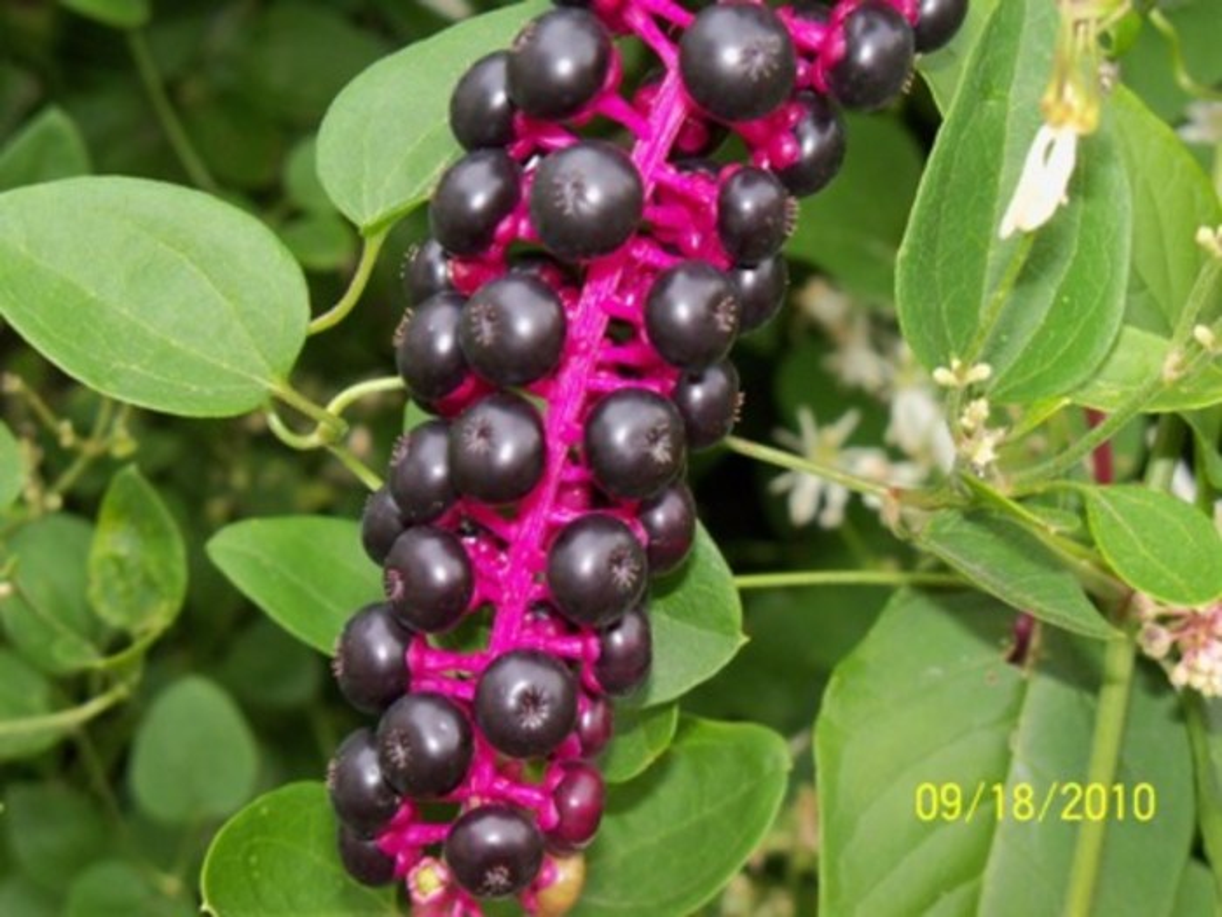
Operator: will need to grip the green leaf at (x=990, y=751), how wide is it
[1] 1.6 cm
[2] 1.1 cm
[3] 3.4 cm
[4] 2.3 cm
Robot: 3
